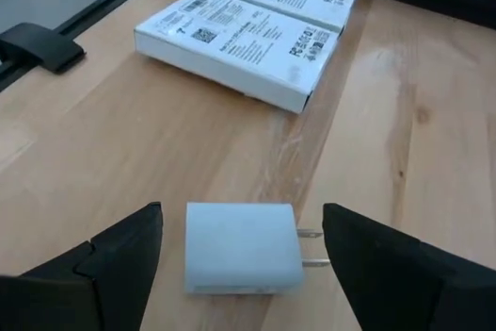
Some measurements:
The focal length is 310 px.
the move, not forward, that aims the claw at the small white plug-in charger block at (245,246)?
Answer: 0.2 cm to the right and 1.4 cm down to line up with the small white plug-in charger block at (245,246).
